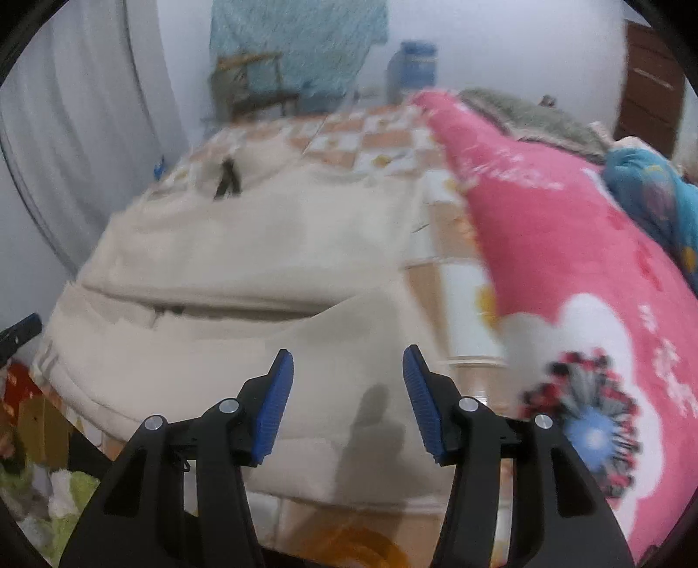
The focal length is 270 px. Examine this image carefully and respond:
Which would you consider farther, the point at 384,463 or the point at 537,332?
the point at 537,332

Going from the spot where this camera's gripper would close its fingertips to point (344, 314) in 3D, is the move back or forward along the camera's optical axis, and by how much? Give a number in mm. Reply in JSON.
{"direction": "forward", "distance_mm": 60}

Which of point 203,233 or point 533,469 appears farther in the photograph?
point 203,233

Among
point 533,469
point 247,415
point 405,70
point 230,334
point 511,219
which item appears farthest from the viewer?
point 405,70

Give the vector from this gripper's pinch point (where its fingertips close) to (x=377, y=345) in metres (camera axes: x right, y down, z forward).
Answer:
(0.020, 0.001, 0.046)

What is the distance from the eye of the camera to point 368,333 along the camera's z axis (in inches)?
7.11

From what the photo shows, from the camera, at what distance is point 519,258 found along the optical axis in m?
0.209

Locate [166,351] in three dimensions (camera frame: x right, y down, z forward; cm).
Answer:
(-15.7, 5.4, 19.4)

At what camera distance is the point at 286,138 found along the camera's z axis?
1.670 ft

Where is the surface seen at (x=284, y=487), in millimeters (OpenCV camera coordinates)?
(-39, 128, 135)

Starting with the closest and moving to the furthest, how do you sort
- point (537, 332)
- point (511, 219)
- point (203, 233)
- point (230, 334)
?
point (537, 332), point (230, 334), point (511, 219), point (203, 233)

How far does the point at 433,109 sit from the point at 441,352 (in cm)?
61.7

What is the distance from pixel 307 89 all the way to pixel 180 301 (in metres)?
2.026

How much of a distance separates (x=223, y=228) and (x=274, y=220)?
6.6 cm

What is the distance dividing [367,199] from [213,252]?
179 millimetres

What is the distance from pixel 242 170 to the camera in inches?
13.09

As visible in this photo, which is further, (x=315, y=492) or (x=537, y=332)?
(x=537, y=332)

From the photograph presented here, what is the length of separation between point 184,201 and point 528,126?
710mm

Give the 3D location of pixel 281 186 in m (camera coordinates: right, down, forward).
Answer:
(-0.085, -0.135, 0.330)

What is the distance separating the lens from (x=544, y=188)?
0.281m

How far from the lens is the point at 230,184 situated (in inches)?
13.41

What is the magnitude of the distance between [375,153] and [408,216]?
22.3cm

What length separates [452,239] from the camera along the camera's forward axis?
24.5 centimetres

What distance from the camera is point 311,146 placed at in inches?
18.23

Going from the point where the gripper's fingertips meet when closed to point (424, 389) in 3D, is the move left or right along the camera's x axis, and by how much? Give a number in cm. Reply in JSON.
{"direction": "right", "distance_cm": 2.7}

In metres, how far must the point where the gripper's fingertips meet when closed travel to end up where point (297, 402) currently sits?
0.062

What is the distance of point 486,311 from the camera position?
191 millimetres
